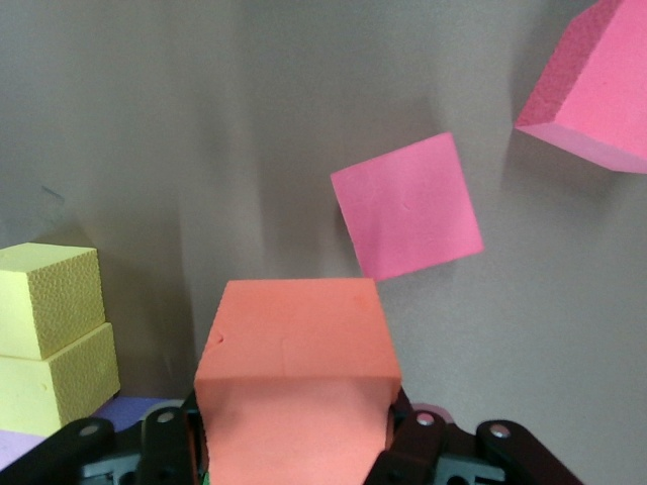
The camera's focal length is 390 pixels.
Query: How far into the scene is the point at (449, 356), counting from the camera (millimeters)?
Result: 266 millimeters
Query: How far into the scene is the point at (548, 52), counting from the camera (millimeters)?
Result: 213 millimeters
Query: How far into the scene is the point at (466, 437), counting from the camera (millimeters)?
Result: 113 millimeters
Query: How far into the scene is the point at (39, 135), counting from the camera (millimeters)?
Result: 278 millimeters
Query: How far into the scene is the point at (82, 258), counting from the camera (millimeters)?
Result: 280 millimeters
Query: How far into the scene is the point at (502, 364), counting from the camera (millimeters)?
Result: 261 millimeters
